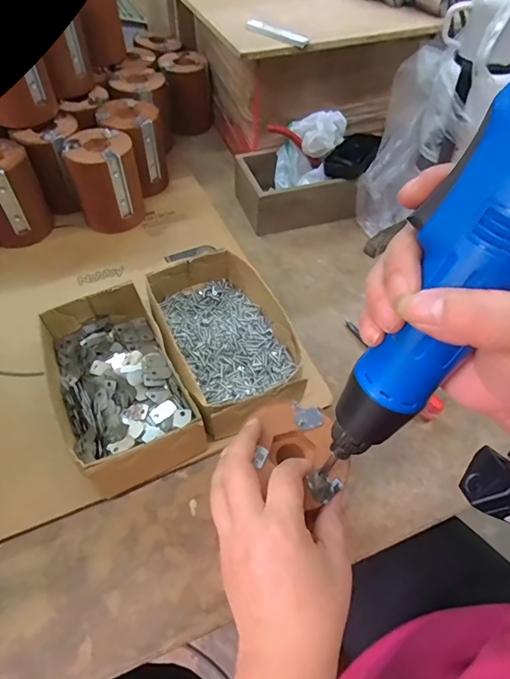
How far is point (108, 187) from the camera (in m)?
0.502
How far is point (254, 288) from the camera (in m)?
0.398
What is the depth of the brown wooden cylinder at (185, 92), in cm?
71.2
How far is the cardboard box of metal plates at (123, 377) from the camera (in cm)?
39.3
